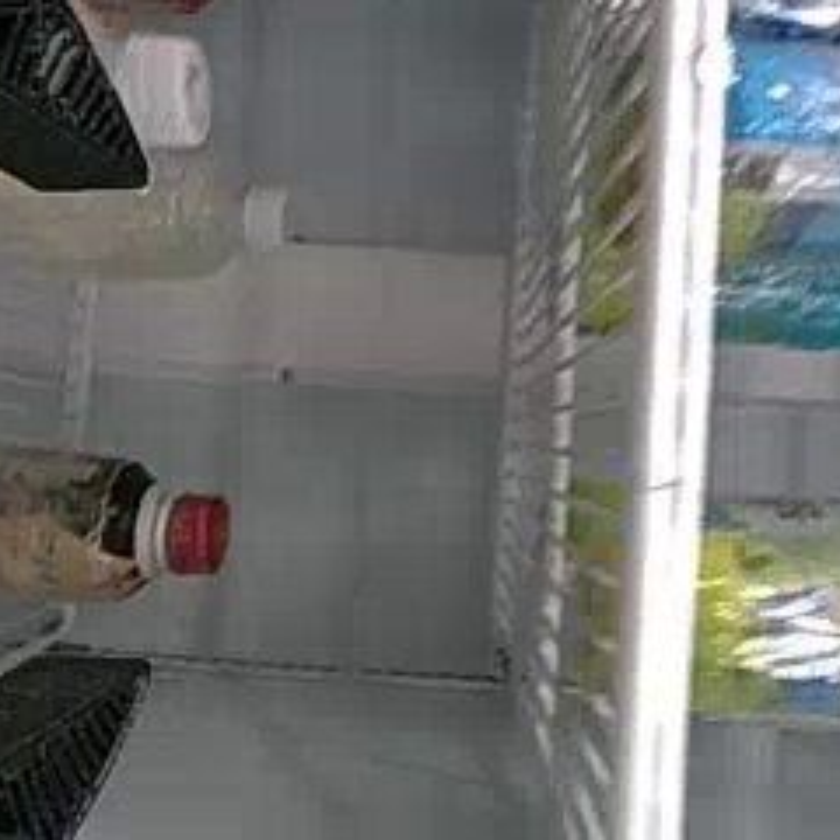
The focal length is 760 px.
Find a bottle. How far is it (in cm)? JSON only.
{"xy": [40, 523], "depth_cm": 32.2}
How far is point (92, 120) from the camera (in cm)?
16.4
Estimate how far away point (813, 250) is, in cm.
22.8
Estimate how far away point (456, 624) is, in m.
0.49
